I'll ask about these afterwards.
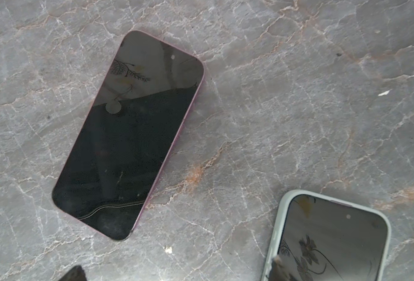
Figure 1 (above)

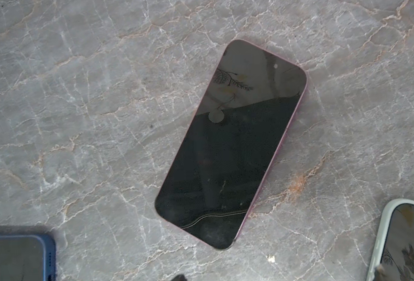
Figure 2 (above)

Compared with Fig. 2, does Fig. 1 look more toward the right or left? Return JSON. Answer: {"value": "right"}
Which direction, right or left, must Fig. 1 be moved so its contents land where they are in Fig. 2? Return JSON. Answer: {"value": "right"}
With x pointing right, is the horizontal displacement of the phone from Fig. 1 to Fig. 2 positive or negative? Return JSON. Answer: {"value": "positive"}
